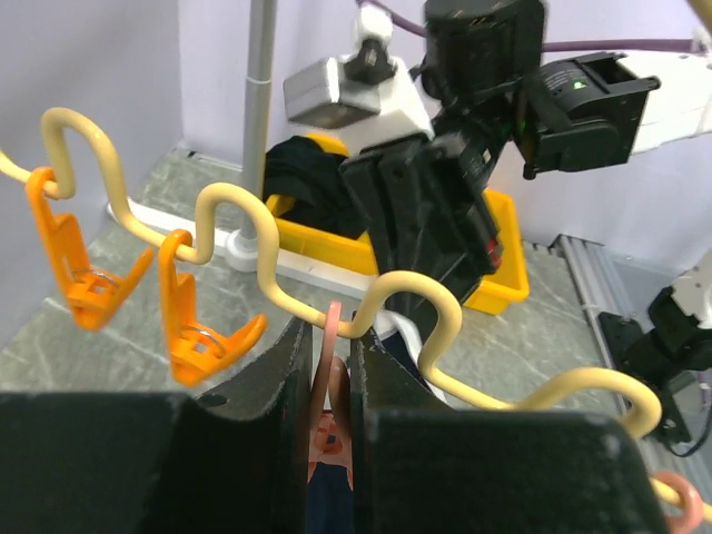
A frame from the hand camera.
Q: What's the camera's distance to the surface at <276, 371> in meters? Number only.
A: 0.09
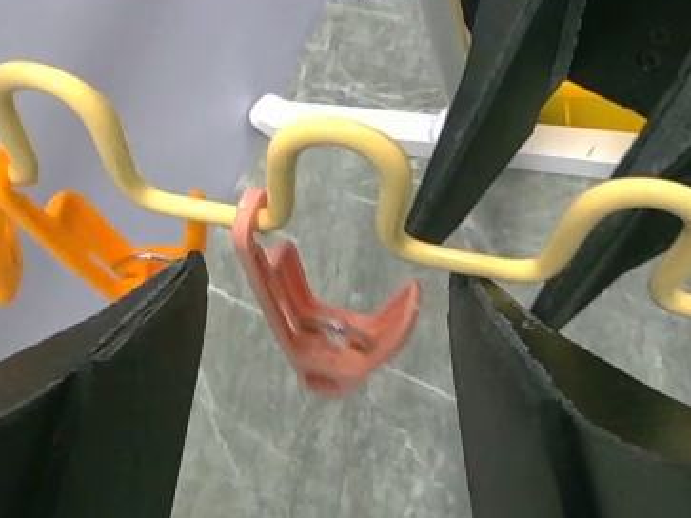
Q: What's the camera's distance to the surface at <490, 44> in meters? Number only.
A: 0.15
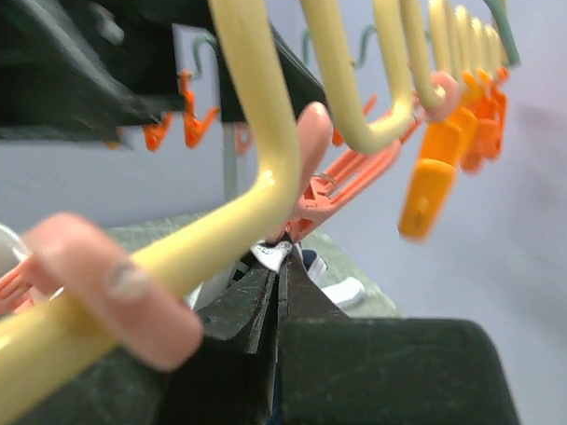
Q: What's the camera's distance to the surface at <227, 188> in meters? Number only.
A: 0.39
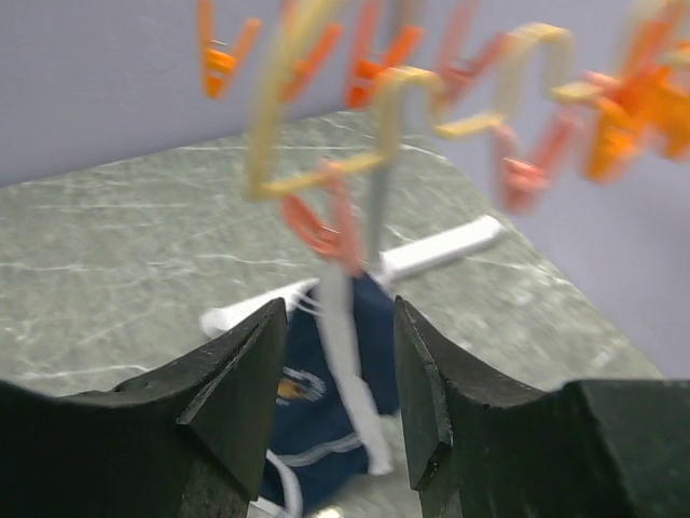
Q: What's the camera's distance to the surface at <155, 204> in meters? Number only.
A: 0.56
